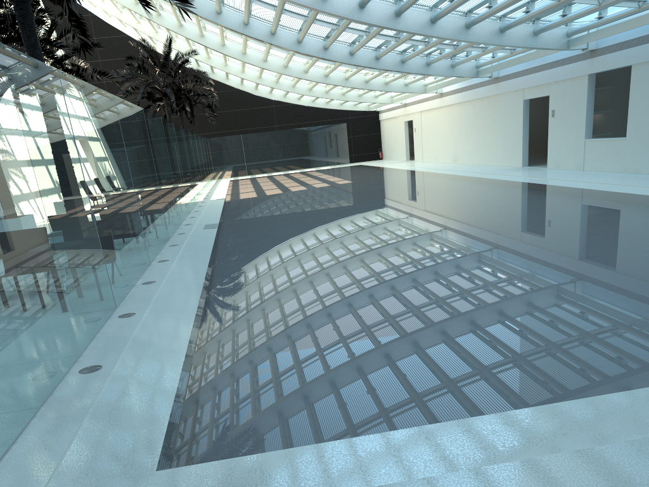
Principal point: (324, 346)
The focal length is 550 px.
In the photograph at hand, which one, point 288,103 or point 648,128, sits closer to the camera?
point 648,128

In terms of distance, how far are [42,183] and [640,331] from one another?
521 centimetres

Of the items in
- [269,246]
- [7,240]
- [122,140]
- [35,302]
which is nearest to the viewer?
[7,240]

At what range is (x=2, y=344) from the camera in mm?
3693

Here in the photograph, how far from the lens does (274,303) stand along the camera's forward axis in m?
6.38

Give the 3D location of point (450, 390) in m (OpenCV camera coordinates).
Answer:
(0.86, 0.30, 3.79)

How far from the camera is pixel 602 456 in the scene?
2799 millimetres

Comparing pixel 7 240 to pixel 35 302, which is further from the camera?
pixel 35 302

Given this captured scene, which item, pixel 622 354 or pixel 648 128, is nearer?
pixel 622 354

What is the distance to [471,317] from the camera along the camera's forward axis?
5173 millimetres

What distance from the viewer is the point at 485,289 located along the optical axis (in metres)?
5.99

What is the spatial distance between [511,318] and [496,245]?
335cm

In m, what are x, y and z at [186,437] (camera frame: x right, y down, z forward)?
(-0.89, 0.59, 3.55)

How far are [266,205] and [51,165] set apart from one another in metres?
12.7

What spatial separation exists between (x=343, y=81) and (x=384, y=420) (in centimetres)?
2562

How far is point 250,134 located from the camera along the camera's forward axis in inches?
1432

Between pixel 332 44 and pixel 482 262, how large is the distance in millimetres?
15869

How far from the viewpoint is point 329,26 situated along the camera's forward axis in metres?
16.8

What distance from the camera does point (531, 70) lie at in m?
18.5

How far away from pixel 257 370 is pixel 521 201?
956cm

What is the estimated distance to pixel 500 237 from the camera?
8597mm

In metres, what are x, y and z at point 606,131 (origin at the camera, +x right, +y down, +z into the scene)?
(9.11, -6.94, 17.86)

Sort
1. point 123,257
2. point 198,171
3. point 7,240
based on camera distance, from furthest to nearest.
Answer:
1. point 198,171
2. point 123,257
3. point 7,240
